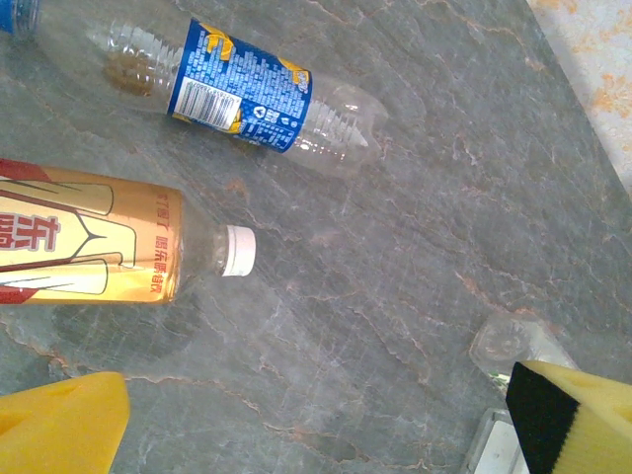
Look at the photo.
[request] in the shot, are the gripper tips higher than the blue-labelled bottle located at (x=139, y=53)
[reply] no
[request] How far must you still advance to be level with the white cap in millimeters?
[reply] 131
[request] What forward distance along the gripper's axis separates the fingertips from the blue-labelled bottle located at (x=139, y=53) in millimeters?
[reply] 157
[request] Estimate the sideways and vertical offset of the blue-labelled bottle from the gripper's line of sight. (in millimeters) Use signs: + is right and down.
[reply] (-95, -71)
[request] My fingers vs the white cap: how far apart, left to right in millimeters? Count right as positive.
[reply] -43
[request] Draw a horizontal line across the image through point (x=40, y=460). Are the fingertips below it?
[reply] no
